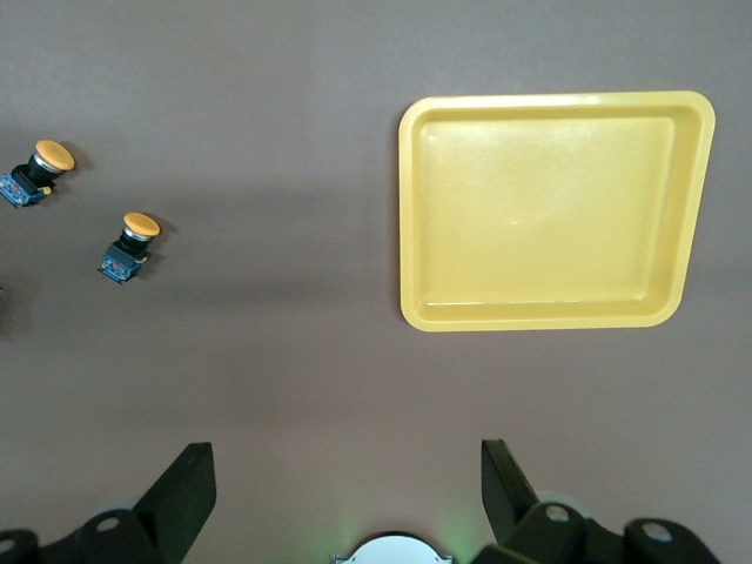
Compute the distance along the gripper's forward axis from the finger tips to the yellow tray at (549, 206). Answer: That'd be 376 mm.
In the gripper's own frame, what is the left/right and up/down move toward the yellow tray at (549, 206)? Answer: Move the gripper 212 mm right and 107 mm up.
